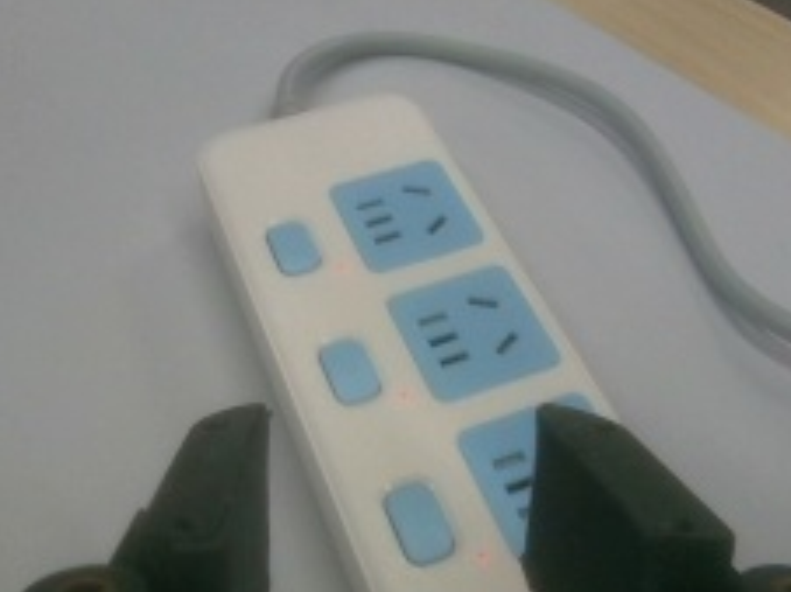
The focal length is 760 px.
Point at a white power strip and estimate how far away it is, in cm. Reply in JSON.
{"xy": [414, 352], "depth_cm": 18.9}
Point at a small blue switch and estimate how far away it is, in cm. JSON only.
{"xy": [414, 513], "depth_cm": 16.9}
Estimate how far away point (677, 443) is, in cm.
21.1
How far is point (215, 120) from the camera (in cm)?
27.4
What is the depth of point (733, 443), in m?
0.211
